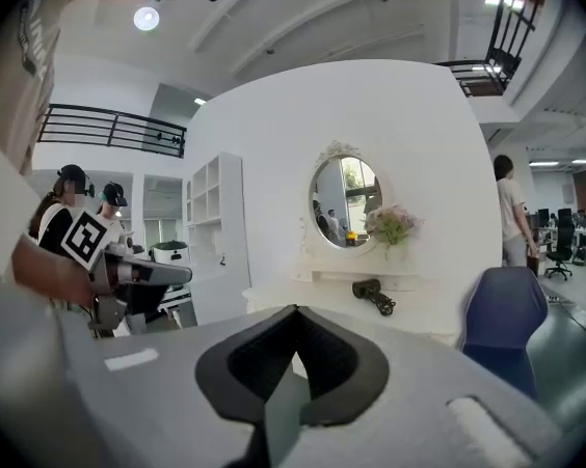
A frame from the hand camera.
Question: does the surface at <193, 139> sit further than 400 cm away from the lens
[A] No [B] Yes
Answer: [A]

Question: the depth at the surface at <166, 135>?
[A] 125.9 cm [B] 179.3 cm [C] 255.3 cm [D] 363.5 cm
Answer: [C]

Question: Which of the surface at <309, 160> and the surface at <377, 218> is at the greater distance from the camera?
[A] the surface at <309, 160> [B] the surface at <377, 218>
Answer: [A]

Question: What's the camera's distance to the surface at <208, 277>?
[A] 116.7 cm [B] 73.8 cm
Answer: [A]

Question: please estimate depth for the surface at <440, 205>
[A] 116.6 cm [B] 231.5 cm [C] 459.5 cm [D] 58.7 cm
Answer: [D]

Question: I'd like to know the distance between the surface at <208, 277> and the surface at <193, 139>.
[A] 1269.2 cm [B] 581.1 cm [C] 266.0 cm
Answer: [C]

Question: How far from the camera would you say the surface at <348, 288> is?
[A] 74.8 cm [B] 45.4 cm
Answer: [A]

